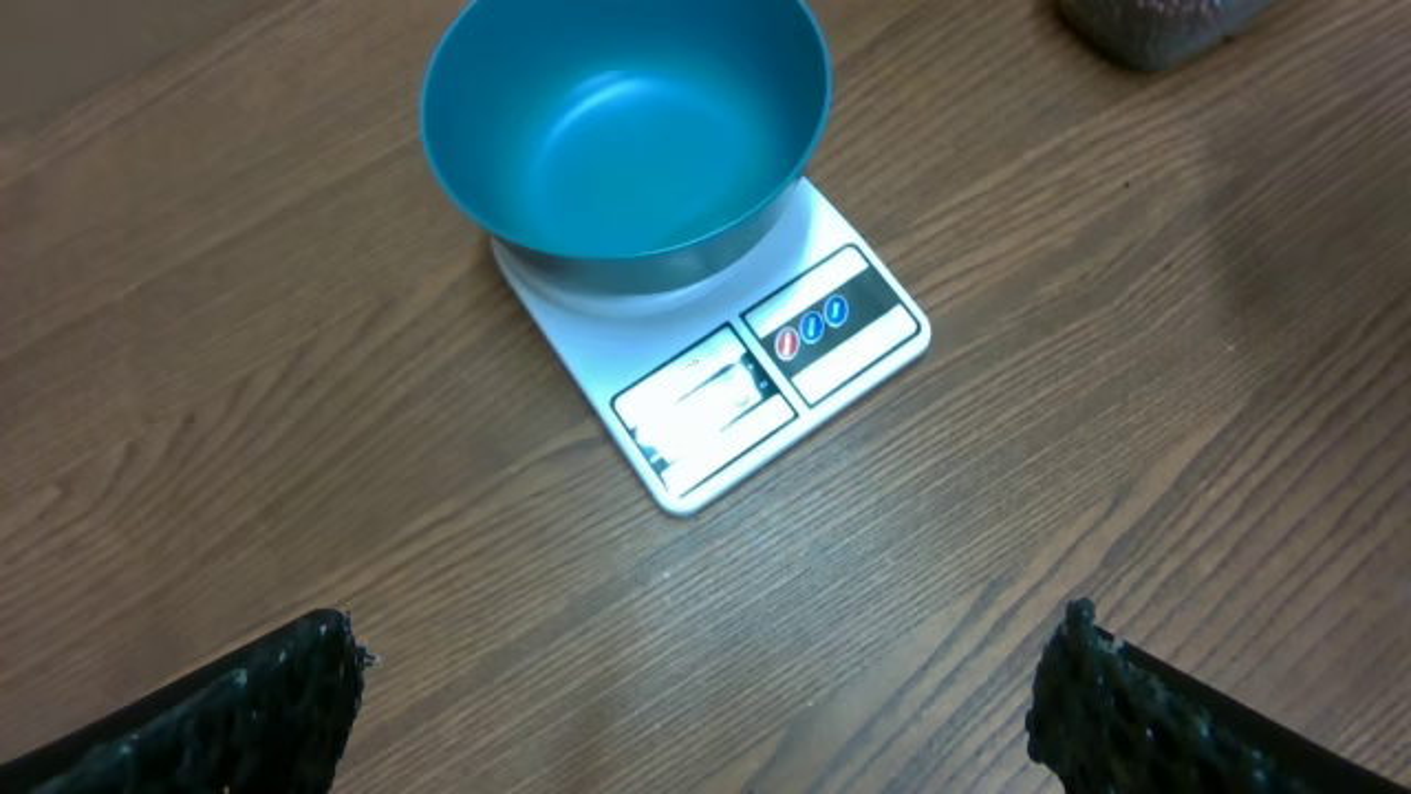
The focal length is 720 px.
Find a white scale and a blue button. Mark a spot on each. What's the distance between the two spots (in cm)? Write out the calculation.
White scale: pixel (717, 365), depth ≈ 32.9 cm
Blue button: pixel (834, 309), depth ≈ 33.7 cm
Offset in the image plane ≈ 6.1 cm
Depth offset = 33.7 − 32.9 = 0.8 cm
Straight-line distance = √(offset in the image plane² + depth offset²) = √(6.1² + 0.8²) = 6.2 cm
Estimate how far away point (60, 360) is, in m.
0.377
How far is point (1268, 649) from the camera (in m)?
0.291
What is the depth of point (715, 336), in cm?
33.3
